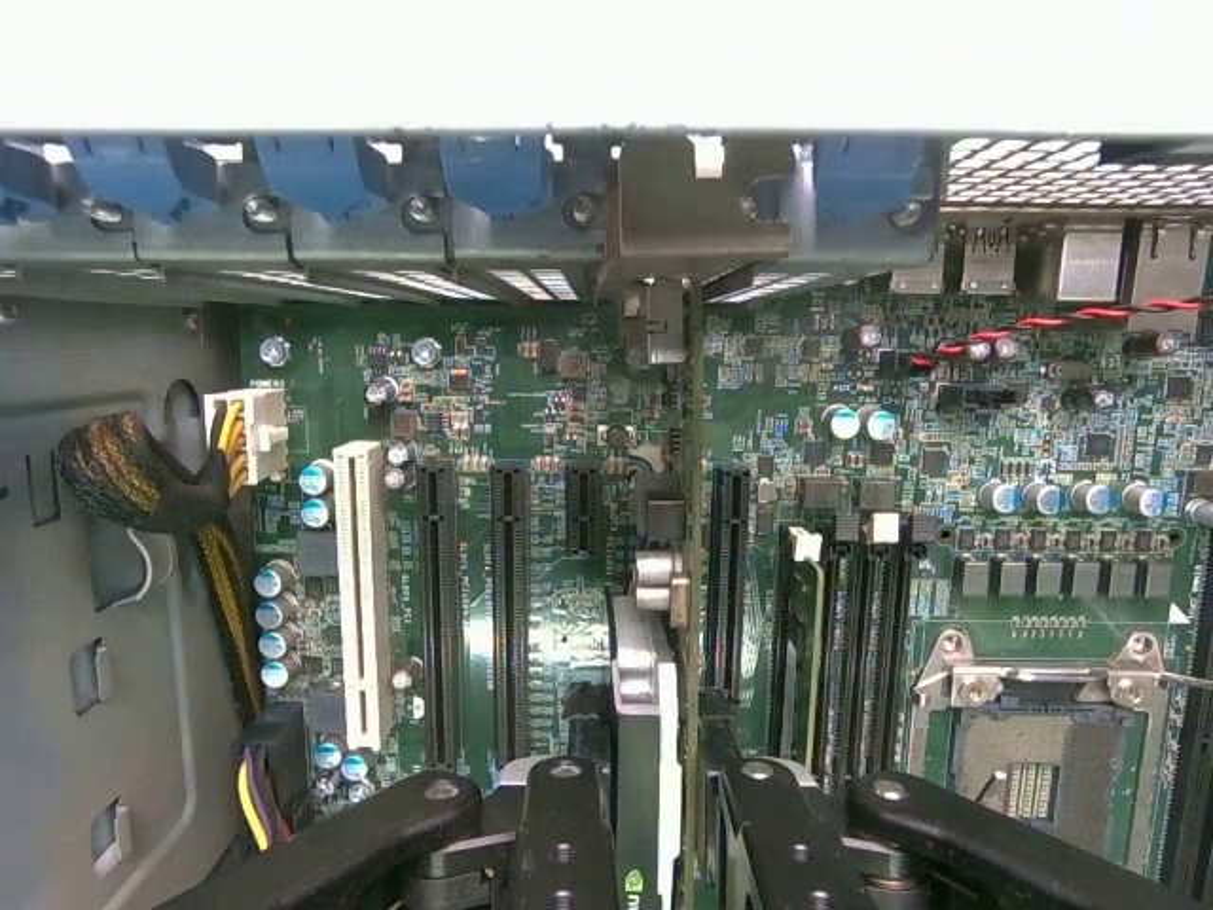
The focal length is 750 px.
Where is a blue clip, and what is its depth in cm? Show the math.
Position in the image: (495, 175)
Opposite edges: (444, 176), (552, 176)
Size in the image = 552 - 444 = 108 px
Actual size ≈ 1.2 cm
Distance = focal length · actual size / size in the image = 750 · 1.2 / 108 = 8.3 cm
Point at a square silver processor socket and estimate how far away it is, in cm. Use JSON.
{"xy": [1052, 730], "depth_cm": 22.1}
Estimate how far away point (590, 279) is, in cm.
12.9
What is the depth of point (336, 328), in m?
0.204
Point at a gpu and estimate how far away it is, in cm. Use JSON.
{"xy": [645, 749], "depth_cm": 12.6}
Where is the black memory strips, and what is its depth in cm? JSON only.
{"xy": [842, 626], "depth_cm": 21.6}
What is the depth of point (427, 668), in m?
0.218
